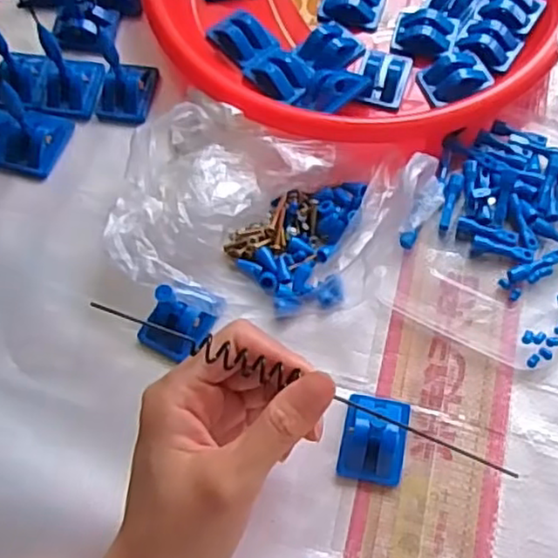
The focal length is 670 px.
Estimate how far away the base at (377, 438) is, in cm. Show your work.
Opposite edges: (383, 398), (367, 482)
True size ≈ 4.6 cm
Size in the image = sqrt((383 - 367)^2 + (482 - 398)^2) = 86 px
Distance from the camera = focal length * true size / size in the image = 670 * 4.6 / 86 = 35.8 cm
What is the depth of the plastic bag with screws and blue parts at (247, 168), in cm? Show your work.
Opposite edges: (134, 133), (436, 208)
True size ≈ 18.5 cm
Size in the image = sqrt((436 - 134)^2 + (208 - 133)^2) = 311 px
Distance from the camera = focal length * true size / size in the image = 670 * 18.5 / 311 = 39.9 cm
